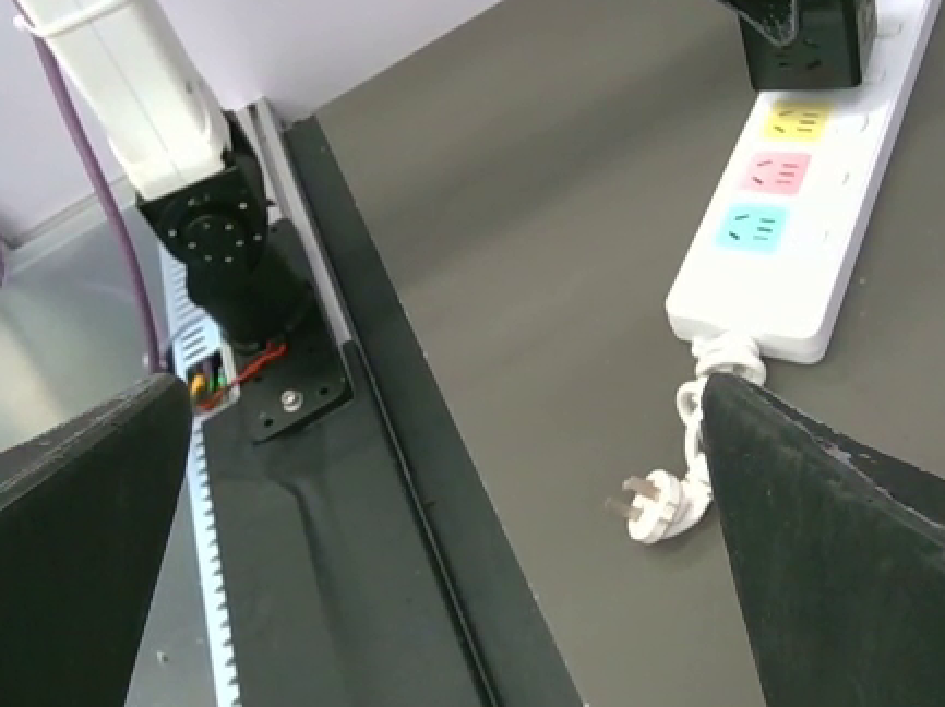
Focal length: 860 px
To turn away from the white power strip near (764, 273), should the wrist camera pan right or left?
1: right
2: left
2
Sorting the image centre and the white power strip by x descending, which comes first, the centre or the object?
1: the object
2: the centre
1
